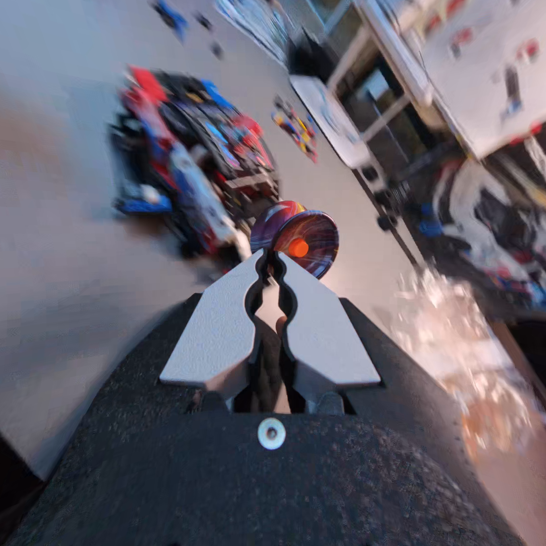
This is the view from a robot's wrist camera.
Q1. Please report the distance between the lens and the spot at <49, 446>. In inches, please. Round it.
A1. The depth is 5 in.

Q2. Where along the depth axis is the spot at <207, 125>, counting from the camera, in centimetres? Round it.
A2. It's roughly 20 cm from the lens.

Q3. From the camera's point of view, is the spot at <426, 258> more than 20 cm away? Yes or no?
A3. Yes.

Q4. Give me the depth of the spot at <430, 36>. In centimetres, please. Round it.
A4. Approximately 36 cm.

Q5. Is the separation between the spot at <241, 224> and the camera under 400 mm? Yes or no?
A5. Yes.

